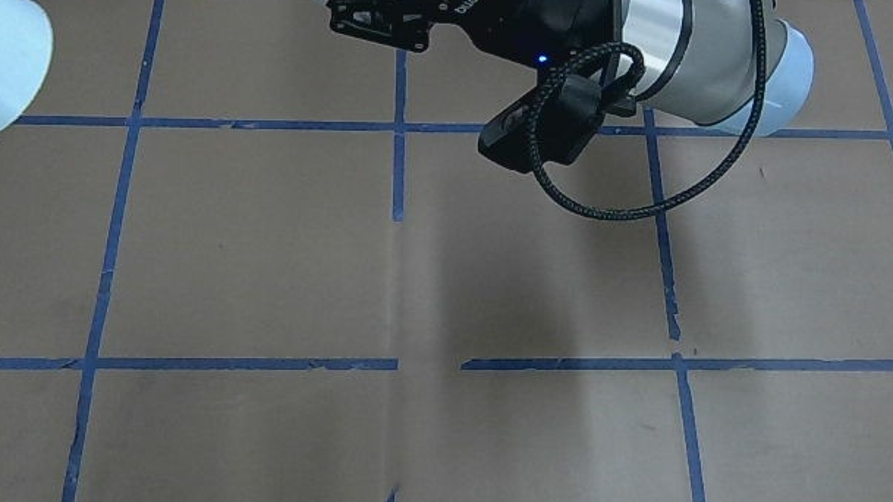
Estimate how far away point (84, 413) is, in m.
0.82
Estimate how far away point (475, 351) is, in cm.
86.1
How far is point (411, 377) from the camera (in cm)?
84.5
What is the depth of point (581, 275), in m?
0.90
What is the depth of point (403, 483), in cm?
80.1
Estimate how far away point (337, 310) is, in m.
0.87
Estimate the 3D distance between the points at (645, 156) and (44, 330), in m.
0.56
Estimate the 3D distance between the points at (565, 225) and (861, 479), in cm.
32.4
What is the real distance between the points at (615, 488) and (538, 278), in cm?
19.3
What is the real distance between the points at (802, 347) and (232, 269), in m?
0.50
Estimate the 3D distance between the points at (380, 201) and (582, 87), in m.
0.45
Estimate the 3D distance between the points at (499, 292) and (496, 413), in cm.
10.9
